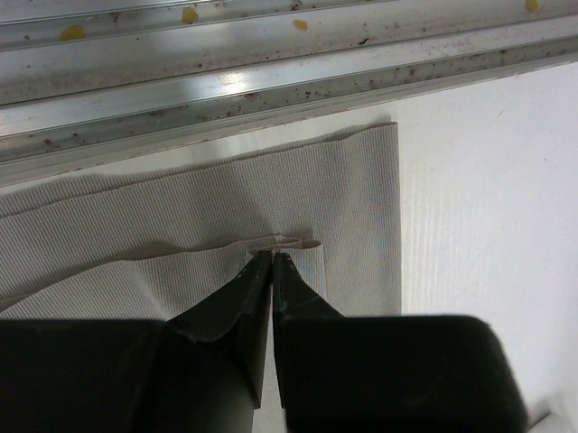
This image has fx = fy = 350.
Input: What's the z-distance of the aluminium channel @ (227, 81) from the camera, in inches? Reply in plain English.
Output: Seen from the camera, the aluminium channel @ (227, 81) lies at a depth of 6.0 in.
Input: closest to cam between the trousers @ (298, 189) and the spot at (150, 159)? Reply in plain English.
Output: Of the trousers @ (298, 189) and the spot at (150, 159), the shallower in depth is the spot at (150, 159).
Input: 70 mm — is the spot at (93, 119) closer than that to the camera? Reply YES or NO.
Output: NO
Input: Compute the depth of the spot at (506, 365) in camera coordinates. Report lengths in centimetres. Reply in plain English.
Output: The distance from the camera to the spot at (506, 365) is 3.2 cm.
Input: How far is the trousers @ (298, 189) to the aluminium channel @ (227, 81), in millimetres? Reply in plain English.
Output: The trousers @ (298, 189) and the aluminium channel @ (227, 81) are 56 mm apart.
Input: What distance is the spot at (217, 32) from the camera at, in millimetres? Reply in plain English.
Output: Measured from the camera, the spot at (217, 32) is 168 mm away.
